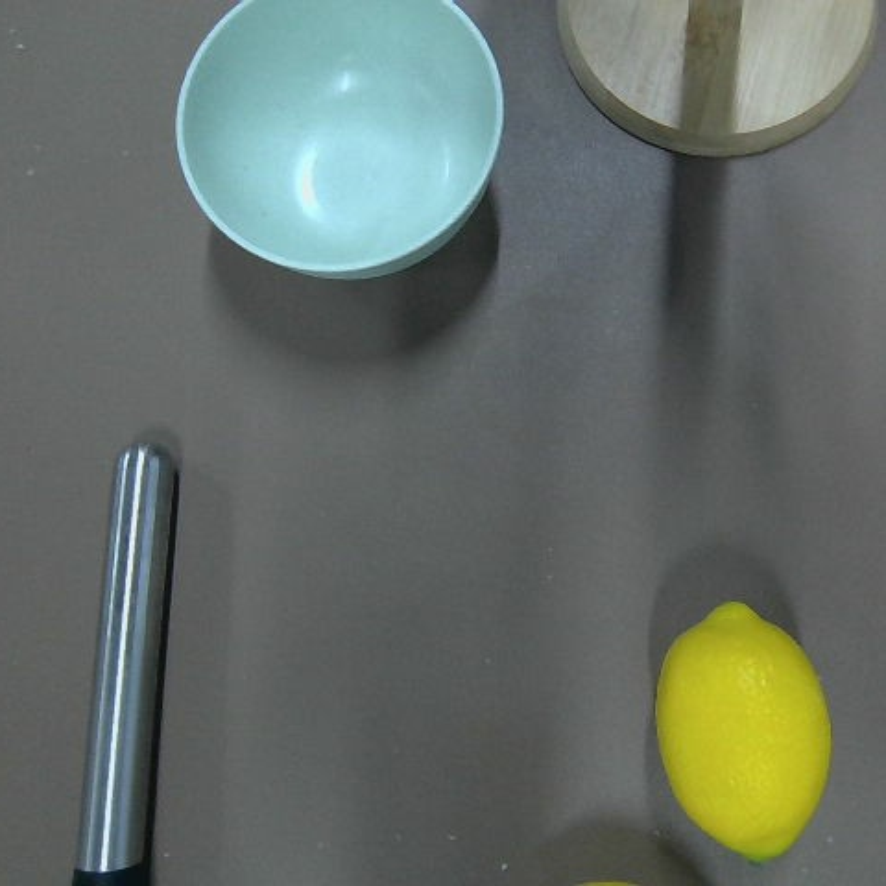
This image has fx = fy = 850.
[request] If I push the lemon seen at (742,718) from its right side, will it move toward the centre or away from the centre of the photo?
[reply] Toward the centre
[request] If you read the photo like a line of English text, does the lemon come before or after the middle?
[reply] After
